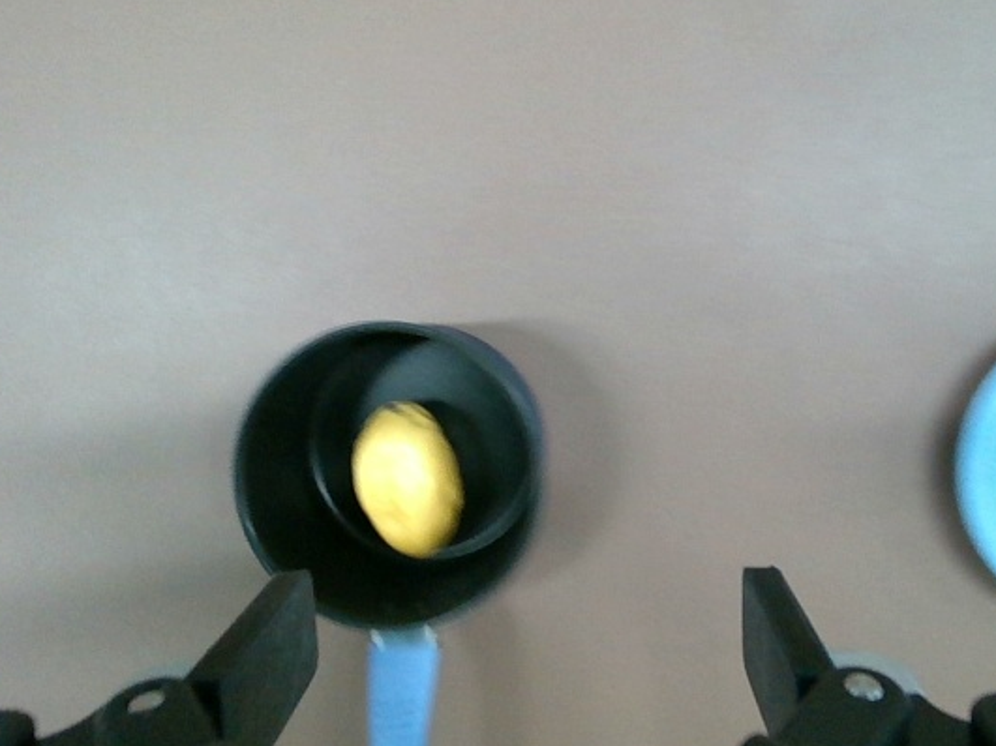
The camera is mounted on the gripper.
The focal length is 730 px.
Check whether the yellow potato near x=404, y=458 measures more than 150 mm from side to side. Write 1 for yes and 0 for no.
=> 0
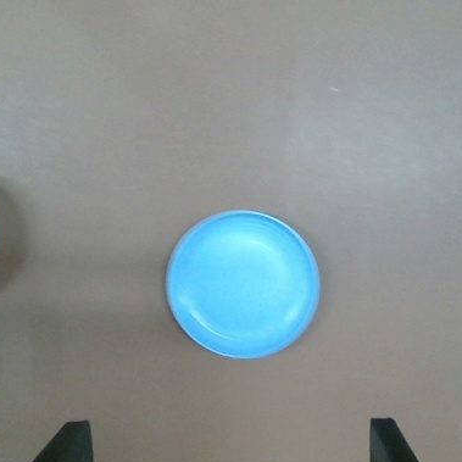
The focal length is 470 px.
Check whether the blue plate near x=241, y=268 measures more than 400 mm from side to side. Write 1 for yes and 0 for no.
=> 0
